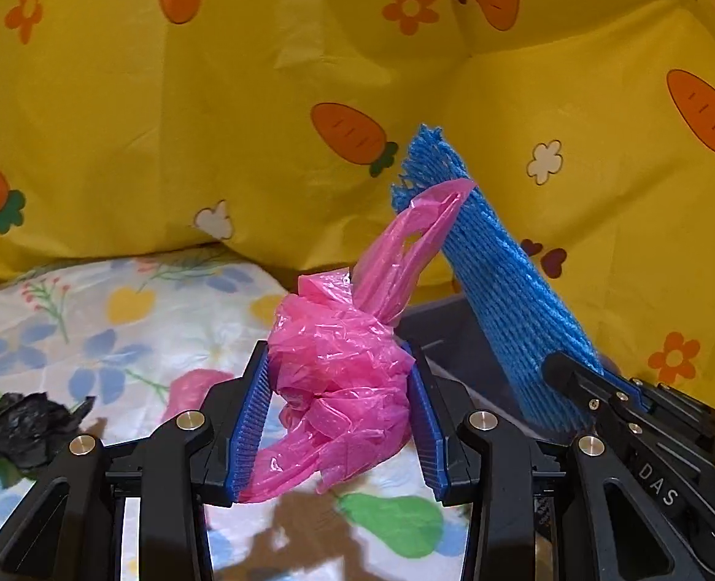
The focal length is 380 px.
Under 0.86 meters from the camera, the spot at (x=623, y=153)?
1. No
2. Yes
2. Yes
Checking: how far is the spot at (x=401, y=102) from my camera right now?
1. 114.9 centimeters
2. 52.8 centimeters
2. 52.8 centimeters
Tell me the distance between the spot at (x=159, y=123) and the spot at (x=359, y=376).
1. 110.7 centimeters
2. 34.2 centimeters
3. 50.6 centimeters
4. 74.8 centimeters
2. 34.2 centimeters
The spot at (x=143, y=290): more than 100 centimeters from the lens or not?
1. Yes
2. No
2. No
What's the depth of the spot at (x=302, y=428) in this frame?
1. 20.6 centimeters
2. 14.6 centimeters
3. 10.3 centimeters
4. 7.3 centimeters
3. 10.3 centimeters
